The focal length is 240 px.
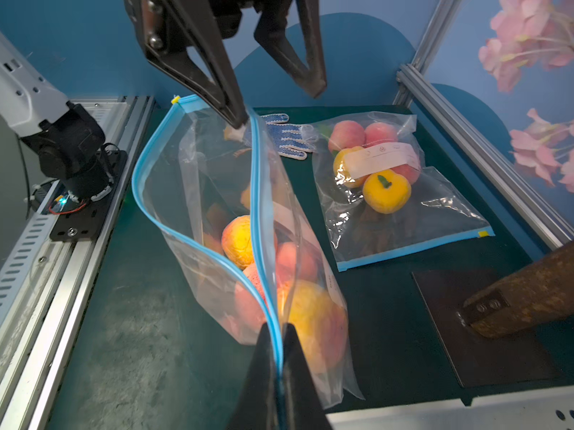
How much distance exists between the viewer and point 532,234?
0.461 m

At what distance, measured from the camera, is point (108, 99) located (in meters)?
0.614

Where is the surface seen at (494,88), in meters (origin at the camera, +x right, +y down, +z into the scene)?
(0.429, -0.246, 0.527)

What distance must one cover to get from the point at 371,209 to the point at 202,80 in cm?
39.9

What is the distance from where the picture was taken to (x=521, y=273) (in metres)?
0.309

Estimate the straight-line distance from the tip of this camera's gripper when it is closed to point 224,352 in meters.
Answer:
0.262

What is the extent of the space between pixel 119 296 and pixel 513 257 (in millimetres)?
660

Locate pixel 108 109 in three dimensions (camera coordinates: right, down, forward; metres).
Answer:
(-0.477, -0.264, 0.592)

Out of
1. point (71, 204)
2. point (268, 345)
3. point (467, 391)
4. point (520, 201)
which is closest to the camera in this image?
point (268, 345)

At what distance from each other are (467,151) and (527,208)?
0.153m

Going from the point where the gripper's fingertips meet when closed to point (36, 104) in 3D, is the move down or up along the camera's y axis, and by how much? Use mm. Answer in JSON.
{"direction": "up", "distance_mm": 178}

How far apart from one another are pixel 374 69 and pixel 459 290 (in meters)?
0.549

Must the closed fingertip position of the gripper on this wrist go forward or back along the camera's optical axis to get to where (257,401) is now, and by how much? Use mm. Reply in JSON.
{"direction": "back", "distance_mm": 36}

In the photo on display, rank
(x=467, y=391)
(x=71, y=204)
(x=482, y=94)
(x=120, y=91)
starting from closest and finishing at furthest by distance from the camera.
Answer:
(x=467, y=391), (x=71, y=204), (x=482, y=94), (x=120, y=91)

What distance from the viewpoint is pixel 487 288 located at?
0.352 m

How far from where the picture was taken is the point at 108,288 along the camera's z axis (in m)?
0.345

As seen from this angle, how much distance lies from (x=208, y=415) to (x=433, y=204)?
0.476 meters

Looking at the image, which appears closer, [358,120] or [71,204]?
[71,204]

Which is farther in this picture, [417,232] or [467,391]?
[417,232]

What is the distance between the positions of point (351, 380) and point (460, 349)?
0.161 metres

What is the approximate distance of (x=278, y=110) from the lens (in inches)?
26.81

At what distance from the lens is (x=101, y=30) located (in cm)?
51.0

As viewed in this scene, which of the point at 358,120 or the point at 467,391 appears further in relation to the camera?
the point at 358,120

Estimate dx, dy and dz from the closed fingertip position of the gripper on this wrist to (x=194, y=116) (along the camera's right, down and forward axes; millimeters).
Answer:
(-71, -124, 97)

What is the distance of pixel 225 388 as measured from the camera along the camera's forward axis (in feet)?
0.973

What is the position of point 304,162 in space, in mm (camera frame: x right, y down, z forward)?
(37, -115, 557)

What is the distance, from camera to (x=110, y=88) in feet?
1.987
